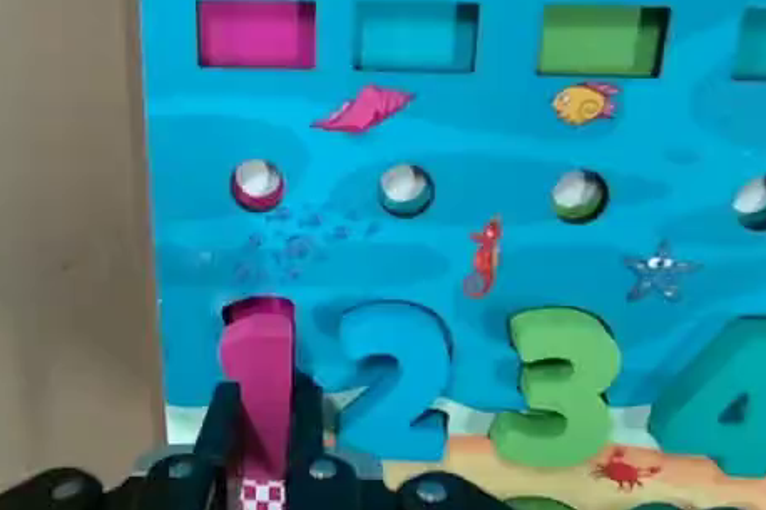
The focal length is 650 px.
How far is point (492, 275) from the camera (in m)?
0.145
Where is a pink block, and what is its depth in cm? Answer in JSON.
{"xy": [241, 32], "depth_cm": 13.6}
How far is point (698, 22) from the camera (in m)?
0.128
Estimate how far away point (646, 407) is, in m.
0.152
